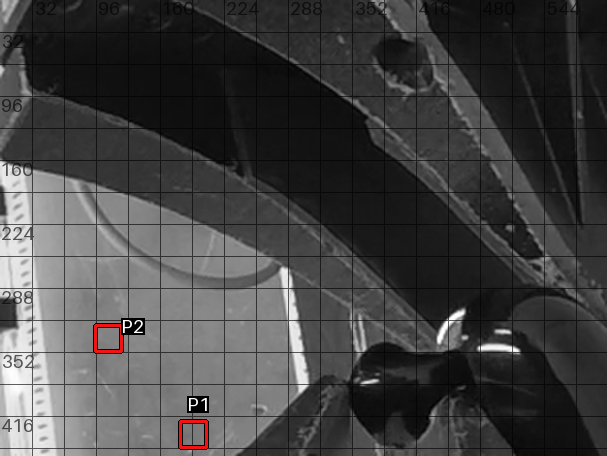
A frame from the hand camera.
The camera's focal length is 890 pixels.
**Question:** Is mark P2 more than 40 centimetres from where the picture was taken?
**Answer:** yep

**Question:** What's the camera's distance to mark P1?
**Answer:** around 65.6 centimetres

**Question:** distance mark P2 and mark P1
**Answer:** around 13.8 centimetres

